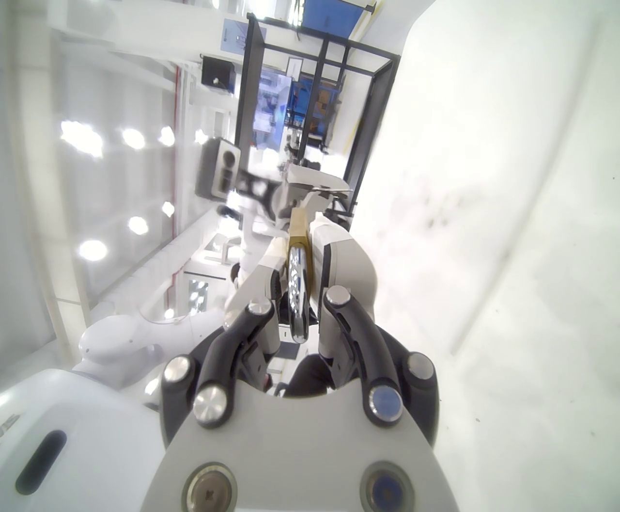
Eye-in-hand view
How much distance lies between pixel (380,343) and the padlock at pixel (296,242), point to point? Tell me briefly.
Answer: 6.2 centimeters
How much distance separates the camera from the padlock at pixel (296,242)? Tell me briefly.
Answer: It's about 11.8 centimeters away.
Say the depth of pixel (351,298). Tell me briefly.
Answer: About 8.8 centimeters from the camera.
So how far away from us is pixel (349,387) in this picture? Tell me briefly.
Answer: Estimated at 6.4 centimeters.
Please identify which of pixel (380,343) and pixel (99,248) is nearest the camera. Tell me briefly.
Answer: Pixel (380,343), I think.
Okay, pixel (153,110) versus pixel (537,243): which one's closer to the camera? Tell me briefly.
Answer: Pixel (537,243) is the nearer one.
I want to know how far pixel (142,174) is from the camera. Tell me briefly.
Answer: Roughly 425.9 centimeters from the viewpoint.
Please give distance of pixel (351,298) from pixel (142,174). Tell me briefly.
Answer: 535.3 centimeters
